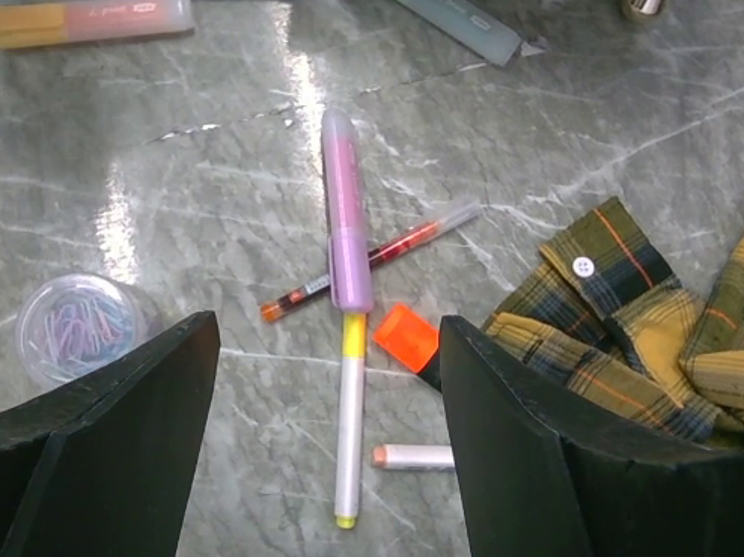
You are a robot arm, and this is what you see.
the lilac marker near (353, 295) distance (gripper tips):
16.6 centimeters
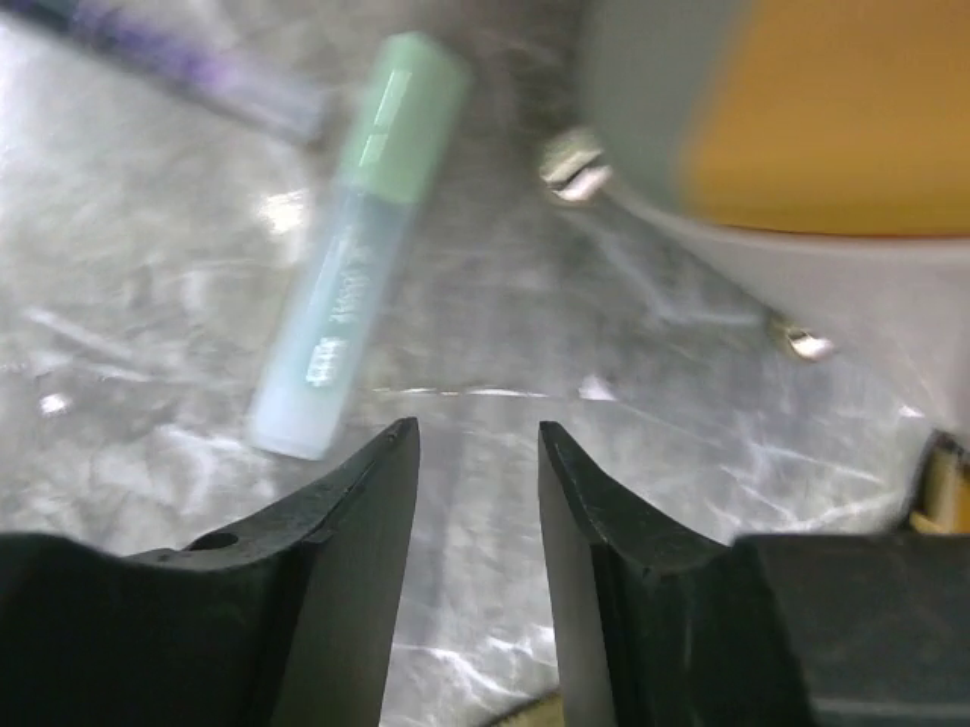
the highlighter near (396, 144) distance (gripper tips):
8.7 centimeters
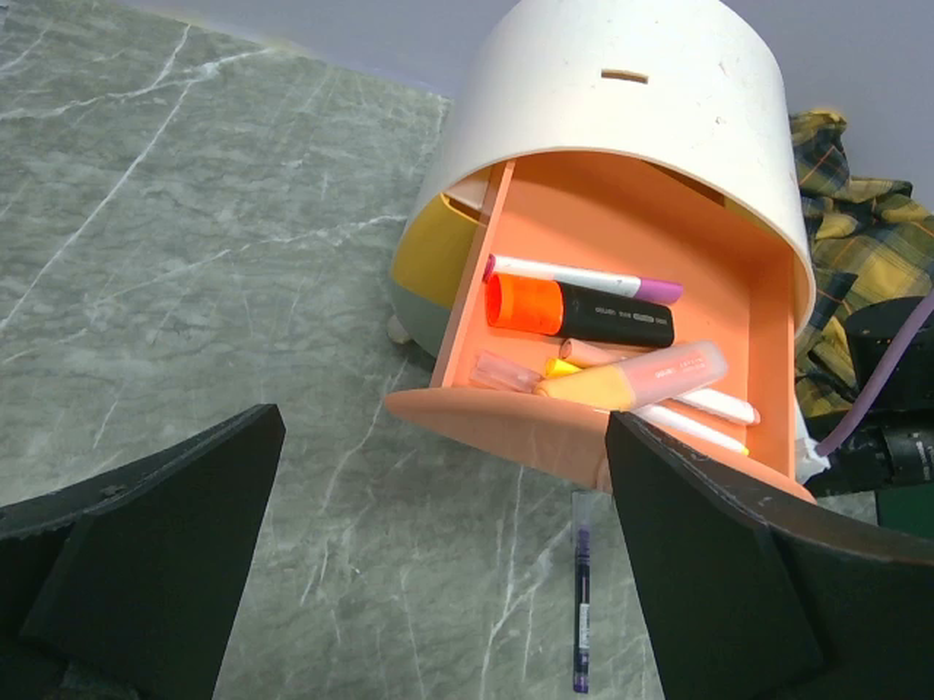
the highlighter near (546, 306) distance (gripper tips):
12.8 centimeters
